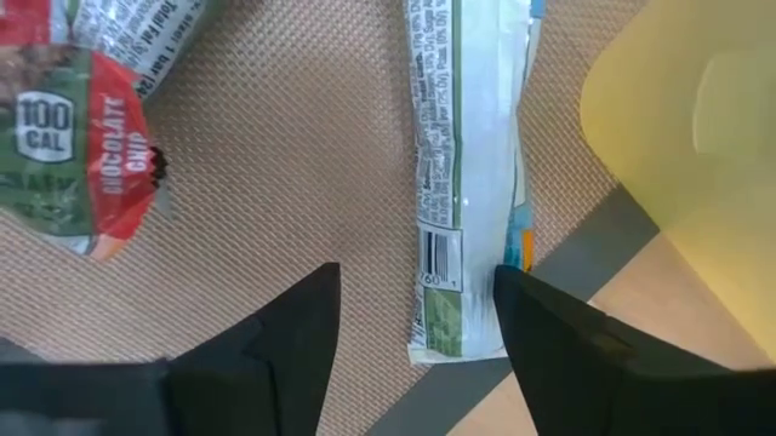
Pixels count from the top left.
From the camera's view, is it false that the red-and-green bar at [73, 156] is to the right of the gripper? Yes
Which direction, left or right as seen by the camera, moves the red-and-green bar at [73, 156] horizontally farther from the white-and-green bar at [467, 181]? Left
